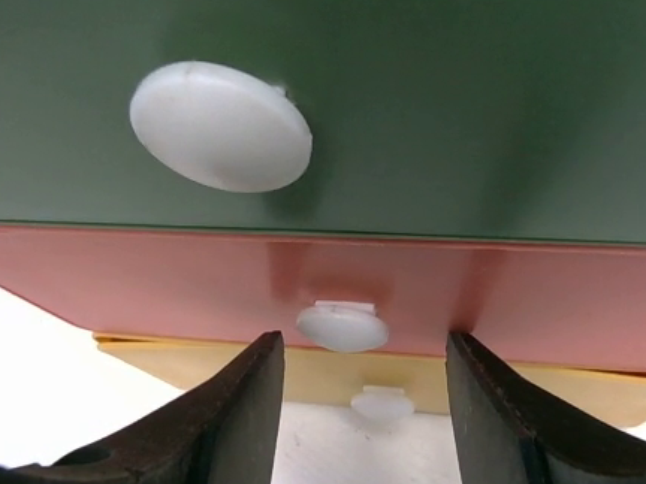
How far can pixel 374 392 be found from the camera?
200mm

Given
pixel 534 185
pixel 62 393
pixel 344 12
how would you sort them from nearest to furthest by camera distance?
pixel 344 12
pixel 534 185
pixel 62 393

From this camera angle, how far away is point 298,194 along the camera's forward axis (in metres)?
0.102

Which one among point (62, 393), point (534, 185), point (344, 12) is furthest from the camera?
point (62, 393)

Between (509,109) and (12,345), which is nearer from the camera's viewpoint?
(509,109)

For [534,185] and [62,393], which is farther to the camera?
[62,393]

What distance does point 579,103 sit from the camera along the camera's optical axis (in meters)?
0.073

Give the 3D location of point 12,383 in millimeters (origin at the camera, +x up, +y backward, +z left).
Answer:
(-64, -276, 141)

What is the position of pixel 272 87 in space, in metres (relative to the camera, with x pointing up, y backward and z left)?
(0.021, -0.080, 0.007)

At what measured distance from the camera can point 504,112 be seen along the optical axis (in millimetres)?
77

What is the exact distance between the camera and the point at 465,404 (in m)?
0.118

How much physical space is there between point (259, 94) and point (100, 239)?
63mm

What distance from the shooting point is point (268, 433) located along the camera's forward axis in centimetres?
12.5

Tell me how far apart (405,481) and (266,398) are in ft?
0.397

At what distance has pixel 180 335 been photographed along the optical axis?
17.6cm

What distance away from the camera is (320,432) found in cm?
23.5

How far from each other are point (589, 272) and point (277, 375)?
7.2cm

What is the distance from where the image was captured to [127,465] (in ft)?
0.234

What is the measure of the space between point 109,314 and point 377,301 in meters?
0.081

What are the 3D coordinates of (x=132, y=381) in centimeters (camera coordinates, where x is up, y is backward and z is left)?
(-6.2, -26.4, 8.3)

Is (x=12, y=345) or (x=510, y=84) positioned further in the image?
(x=12, y=345)

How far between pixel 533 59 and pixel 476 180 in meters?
0.025

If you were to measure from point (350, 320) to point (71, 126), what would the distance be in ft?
0.226
